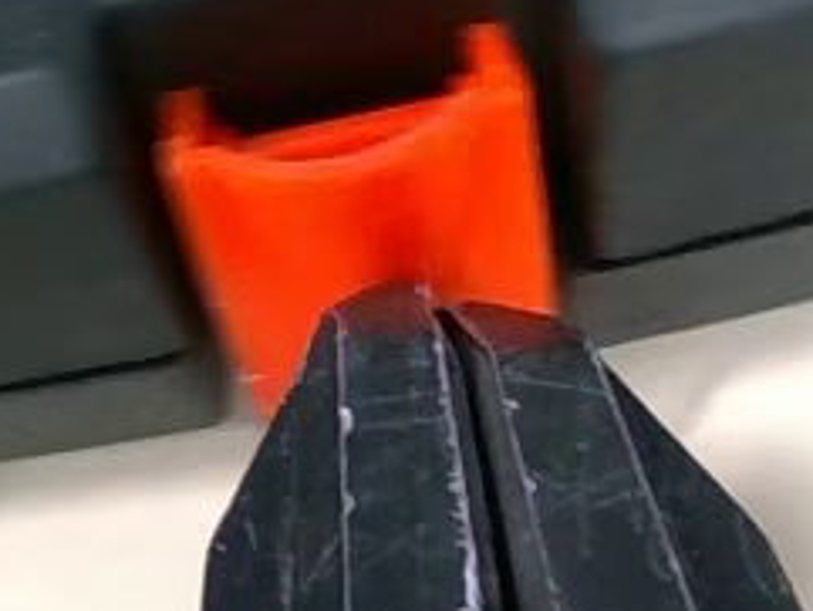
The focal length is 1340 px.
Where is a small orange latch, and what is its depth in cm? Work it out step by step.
Location: (423, 190)
Opposite edges: (194, 262), (536, 147)
Span in pixels = √((536 - 194)² + (262 - 147)²) = 361 px
True span ≈ 2.8 cm
Depth = focal length × true span / span in pixels = 1340 × 2.8 / 361 = 10.4 cm
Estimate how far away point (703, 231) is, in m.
0.108
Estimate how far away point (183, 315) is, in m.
0.106
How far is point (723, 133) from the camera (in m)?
0.097
